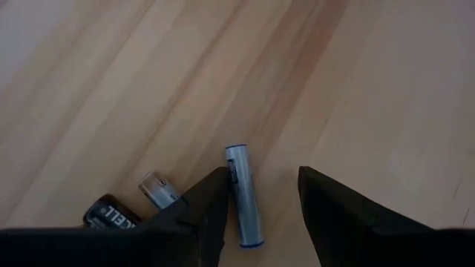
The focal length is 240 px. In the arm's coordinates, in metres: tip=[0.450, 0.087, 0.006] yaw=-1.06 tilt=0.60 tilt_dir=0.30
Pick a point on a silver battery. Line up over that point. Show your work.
Silver battery: at (244, 194)
Going straight down, the gripper lands at: (261, 177)
Gap right in the image ≈ -0.008 m
Gap up in the image ≈ -0.007 m
Image right, in the arm's axes = (cos(yaw), sin(yaw)) = (cos(-1.06), sin(-1.06)) = (0.489, -0.872)
Image up, in the arm's axes = (-sin(yaw), cos(yaw)) = (0.872, 0.489)
Move = gap right × image right + gap up × image up = -0.008 × (0.489, -0.872) + (-0.007) × (0.872, 0.489) = (-0.010, 0.004) m
New position = tip + move = (0.450, 0.087) + (-0.010, 0.004) = (0.440, 0.091) m
Length of the move = √((-0.010)² + 0.004²) = 0.011 m
Lined up before the move (within 0.02 m)? 0.011 < 0.02, so yes
